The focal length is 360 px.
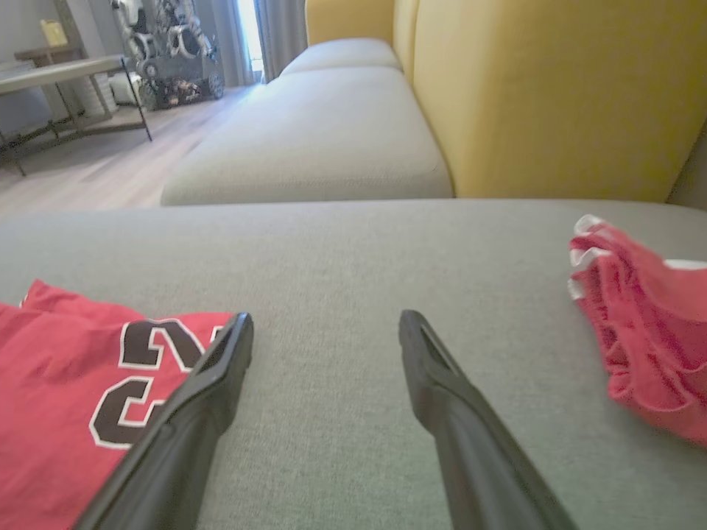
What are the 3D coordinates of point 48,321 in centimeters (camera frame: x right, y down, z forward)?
(-22.6, 4.1, 24.4)

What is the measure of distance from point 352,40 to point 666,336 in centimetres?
274.5

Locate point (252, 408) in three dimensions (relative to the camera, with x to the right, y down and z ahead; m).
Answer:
(-0.066, 0.095, 0.227)

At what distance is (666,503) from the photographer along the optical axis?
0.183 meters

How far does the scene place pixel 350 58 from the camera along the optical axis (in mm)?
1803

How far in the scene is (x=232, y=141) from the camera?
78.8cm

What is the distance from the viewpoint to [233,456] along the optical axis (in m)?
0.204

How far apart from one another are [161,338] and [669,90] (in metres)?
0.668

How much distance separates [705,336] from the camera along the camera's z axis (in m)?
0.192

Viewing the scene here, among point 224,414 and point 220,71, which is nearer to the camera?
point 224,414

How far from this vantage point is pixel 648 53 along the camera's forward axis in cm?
48.6

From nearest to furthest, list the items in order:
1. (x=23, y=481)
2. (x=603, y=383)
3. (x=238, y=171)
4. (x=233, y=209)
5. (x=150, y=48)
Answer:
(x=23, y=481), (x=603, y=383), (x=233, y=209), (x=238, y=171), (x=150, y=48)

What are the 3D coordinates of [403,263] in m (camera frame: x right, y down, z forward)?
(0.046, -0.001, 0.344)

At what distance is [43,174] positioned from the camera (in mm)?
1864

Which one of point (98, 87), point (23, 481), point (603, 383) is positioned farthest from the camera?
point (98, 87)

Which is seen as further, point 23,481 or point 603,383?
point 603,383

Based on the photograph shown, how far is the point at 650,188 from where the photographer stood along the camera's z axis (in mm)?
589

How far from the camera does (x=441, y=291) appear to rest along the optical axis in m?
0.310

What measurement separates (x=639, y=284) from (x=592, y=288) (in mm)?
48

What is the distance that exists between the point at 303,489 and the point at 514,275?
24.4cm

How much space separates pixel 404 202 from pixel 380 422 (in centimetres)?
32.1

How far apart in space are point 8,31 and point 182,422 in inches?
139.86
